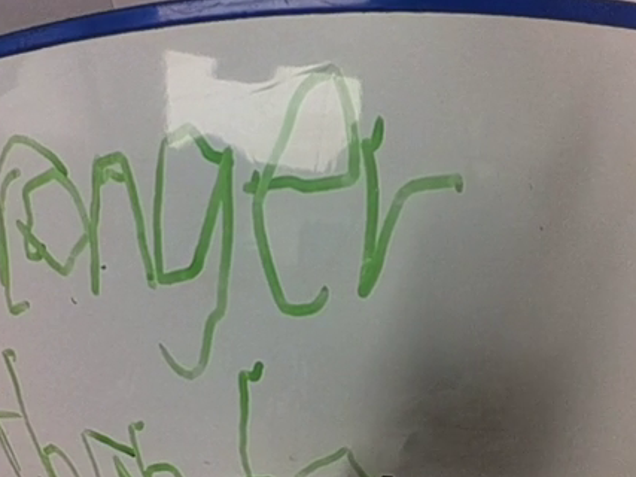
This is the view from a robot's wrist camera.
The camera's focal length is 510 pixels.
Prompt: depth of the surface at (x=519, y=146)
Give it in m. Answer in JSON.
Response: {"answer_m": 0.098}

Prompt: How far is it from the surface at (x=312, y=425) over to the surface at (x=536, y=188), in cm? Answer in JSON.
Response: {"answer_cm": 7.8}

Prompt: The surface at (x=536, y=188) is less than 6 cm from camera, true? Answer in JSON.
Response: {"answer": false}

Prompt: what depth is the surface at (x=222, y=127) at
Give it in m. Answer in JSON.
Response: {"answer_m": 0.107}

